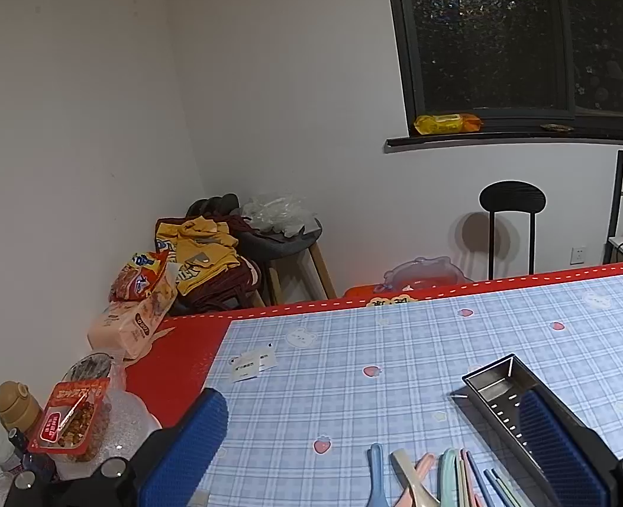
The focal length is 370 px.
Q1. What depth would a depth sensor at the camera report for the spot at pixel (506, 324)?
A1. 59.1 cm.

Q2. At which pixel can you see a small card, and how far away, in centimeters? Write n/a for anything that's not in the picture.
A2. (253, 365), 66.0 cm

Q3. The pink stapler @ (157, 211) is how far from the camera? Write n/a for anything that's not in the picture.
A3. n/a

